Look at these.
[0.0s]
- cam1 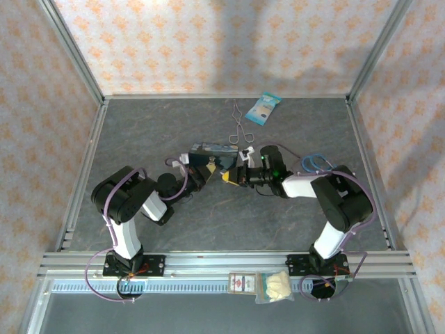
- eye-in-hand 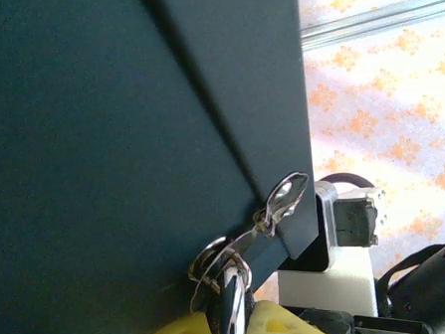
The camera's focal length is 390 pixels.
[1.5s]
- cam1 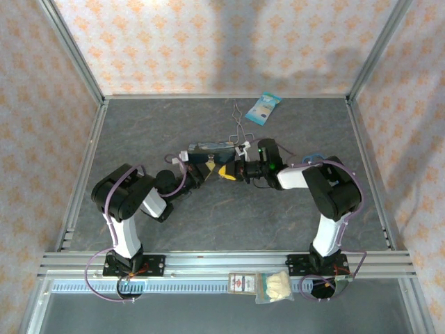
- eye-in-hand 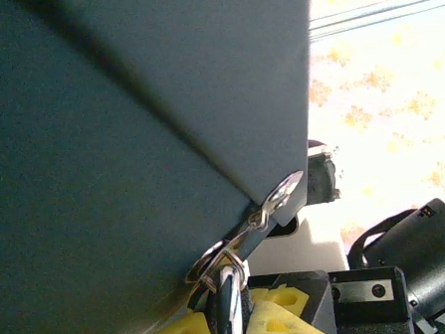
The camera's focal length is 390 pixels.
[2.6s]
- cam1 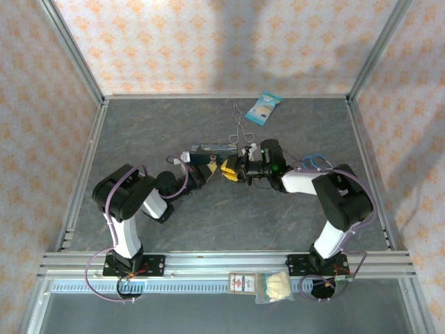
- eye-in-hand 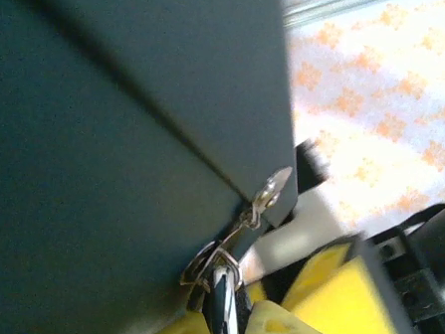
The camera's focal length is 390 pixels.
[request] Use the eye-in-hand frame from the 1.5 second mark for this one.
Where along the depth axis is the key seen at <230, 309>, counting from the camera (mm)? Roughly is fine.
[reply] 73mm
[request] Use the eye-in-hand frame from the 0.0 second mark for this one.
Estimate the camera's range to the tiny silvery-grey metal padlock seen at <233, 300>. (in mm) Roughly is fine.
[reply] 75mm
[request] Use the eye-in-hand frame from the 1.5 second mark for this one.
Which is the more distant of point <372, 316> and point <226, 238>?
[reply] point <372, 316>
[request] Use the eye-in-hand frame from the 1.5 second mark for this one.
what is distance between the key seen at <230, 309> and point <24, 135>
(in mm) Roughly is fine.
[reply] 49mm
